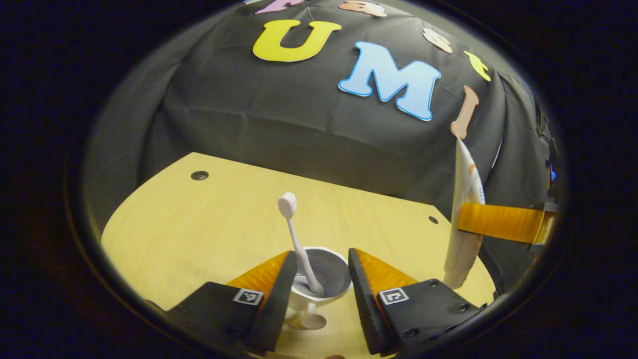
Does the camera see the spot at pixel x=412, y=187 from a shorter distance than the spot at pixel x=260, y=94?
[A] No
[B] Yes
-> A
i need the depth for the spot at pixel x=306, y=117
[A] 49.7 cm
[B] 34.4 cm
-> A
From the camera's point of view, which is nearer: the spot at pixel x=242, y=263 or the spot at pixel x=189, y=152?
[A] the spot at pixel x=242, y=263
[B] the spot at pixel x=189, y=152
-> A
